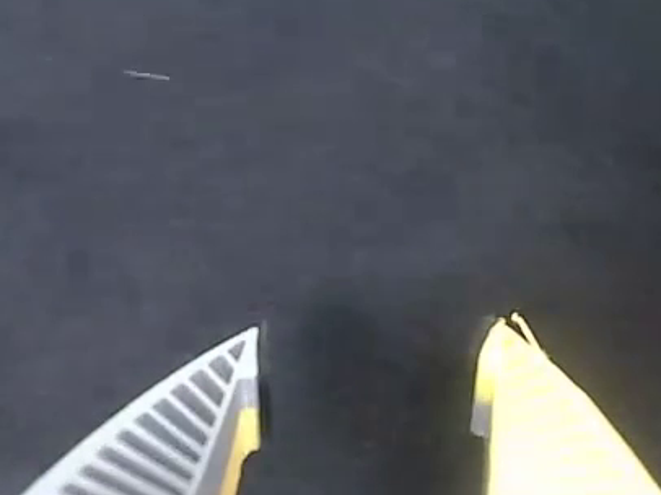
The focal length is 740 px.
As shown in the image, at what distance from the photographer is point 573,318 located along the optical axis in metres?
0.148

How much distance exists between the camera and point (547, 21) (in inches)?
5.29

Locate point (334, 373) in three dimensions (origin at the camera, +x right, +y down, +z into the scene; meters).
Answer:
(0.001, 0.025, 0.147)

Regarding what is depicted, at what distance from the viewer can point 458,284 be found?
0.473 feet

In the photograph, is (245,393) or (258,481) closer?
(245,393)

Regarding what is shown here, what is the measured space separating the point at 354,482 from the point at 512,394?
56mm

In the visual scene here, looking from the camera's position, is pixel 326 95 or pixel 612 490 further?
pixel 326 95

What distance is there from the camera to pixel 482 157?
139 millimetres

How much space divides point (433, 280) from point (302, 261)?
0.026 meters

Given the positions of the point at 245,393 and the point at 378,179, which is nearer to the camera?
the point at 245,393

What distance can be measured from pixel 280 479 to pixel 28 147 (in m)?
0.081

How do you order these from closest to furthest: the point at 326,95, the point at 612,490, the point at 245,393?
the point at 612,490 → the point at 245,393 → the point at 326,95

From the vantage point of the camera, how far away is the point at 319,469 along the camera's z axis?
0.151m

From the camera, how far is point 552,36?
0.443ft

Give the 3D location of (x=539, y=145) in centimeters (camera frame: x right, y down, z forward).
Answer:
(3.9, -1.9, 13.9)

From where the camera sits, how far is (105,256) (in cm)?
13.8

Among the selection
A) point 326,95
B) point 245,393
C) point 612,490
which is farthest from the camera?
point 326,95

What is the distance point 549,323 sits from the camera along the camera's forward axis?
148mm

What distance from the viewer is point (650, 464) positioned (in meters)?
0.156

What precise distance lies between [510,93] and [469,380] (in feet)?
0.185

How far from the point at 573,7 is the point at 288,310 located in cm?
7.6

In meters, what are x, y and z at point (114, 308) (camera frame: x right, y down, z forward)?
(-0.041, 0.012, 0.141)

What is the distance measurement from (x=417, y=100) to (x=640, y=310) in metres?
0.061
